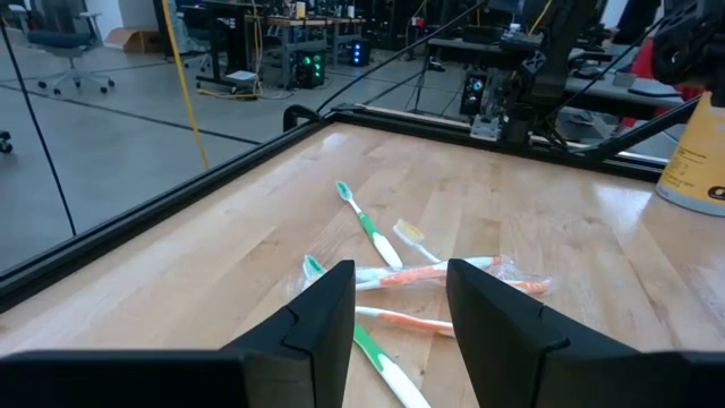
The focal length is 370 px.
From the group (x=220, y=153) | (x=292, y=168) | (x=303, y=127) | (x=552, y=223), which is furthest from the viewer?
(x=220, y=153)

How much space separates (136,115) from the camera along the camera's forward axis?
3.423 meters

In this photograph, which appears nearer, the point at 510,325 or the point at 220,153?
the point at 510,325

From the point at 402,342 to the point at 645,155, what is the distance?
26.97 inches

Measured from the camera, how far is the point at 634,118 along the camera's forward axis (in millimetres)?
1049

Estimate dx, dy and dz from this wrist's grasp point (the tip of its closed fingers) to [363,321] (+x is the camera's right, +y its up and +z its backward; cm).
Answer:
(-1.2, -7.1, -18.3)

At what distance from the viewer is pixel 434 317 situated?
0.989 feet

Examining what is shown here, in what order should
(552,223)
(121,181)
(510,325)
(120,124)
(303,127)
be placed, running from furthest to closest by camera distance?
1. (120,124)
2. (121,181)
3. (303,127)
4. (552,223)
5. (510,325)

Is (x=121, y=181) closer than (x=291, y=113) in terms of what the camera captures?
No

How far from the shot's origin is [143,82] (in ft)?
14.756

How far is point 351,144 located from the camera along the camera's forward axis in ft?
2.184

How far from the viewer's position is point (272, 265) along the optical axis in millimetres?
345

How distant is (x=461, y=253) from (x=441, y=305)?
0.092m

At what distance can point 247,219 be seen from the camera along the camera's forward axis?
412mm

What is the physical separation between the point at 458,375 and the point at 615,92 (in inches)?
45.61

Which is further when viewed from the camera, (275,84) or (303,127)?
(275,84)

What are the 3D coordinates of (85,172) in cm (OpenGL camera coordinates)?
(-179.9, 22.8, -233.2)

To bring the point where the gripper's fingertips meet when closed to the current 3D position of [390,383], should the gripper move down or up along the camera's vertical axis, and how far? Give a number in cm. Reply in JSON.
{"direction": "down", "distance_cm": 9.6}

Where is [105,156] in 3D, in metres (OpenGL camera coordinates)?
(-1.833, 0.363, -2.565)

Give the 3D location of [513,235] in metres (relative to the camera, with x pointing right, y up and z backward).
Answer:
(0.177, -0.032, -0.436)

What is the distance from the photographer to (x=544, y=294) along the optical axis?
344 millimetres

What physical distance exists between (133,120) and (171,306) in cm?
368.0

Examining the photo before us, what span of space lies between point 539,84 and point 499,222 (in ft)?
0.997

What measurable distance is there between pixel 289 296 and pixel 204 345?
76 mm

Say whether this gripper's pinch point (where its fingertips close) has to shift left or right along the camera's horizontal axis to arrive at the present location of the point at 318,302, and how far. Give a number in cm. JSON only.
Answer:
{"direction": "left", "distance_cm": 2.0}

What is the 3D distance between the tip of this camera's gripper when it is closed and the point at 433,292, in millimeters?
230

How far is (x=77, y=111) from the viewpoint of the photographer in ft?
11.025
